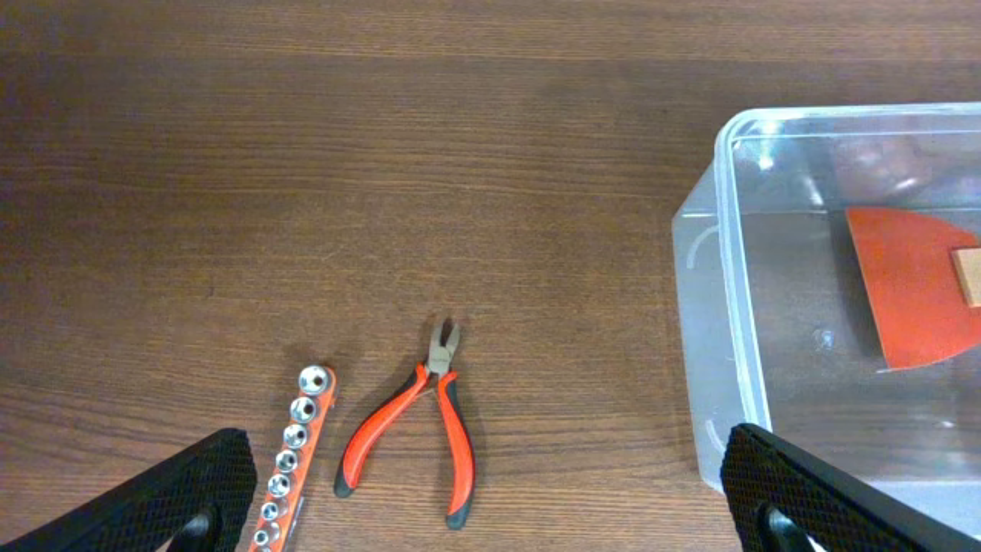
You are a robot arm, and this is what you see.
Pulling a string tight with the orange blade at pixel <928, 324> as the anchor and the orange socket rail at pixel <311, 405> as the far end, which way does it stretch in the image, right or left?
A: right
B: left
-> B
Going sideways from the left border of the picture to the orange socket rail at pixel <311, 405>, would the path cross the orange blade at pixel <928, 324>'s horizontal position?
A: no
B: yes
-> A
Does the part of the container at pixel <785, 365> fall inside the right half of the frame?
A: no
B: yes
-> B
